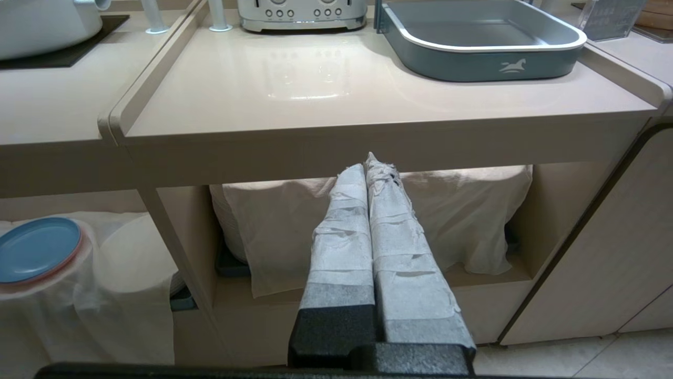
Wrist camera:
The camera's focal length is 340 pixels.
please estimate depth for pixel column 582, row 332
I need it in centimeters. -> Around 112.4 centimeters.
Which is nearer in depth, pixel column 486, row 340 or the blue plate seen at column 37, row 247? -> It looks like the blue plate seen at column 37, row 247 is nearer.
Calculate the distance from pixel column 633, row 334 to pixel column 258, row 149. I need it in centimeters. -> That's roughly 143.9 centimeters.
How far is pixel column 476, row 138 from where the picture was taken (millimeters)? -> Estimated at 529 millimeters.
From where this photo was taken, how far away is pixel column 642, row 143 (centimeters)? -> Maybe 59.8 centimeters.
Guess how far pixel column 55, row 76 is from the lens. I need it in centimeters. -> Around 62.6 centimeters.
